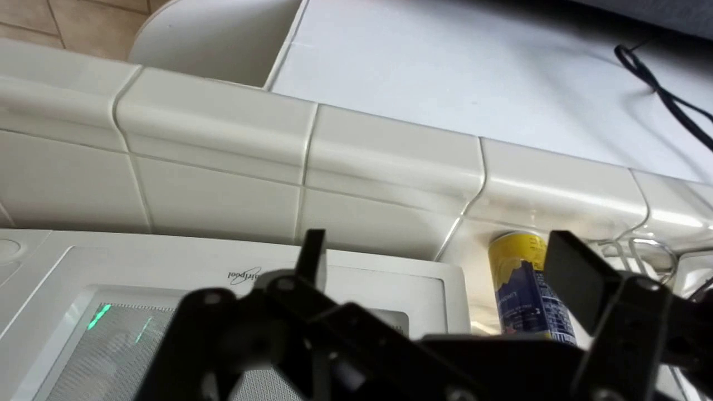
> How far is point [536, 62] away from the can at [521, 289], in centimeters? Roughly is fine. Number only.
34
> Distance of point [350, 291] from the lens, in centimeters? Roughly is fine. Number only.
38
> Using depth, how far is point [444, 123] from point [200, 217], in centimeters? Roughly is fine. Number only.
26
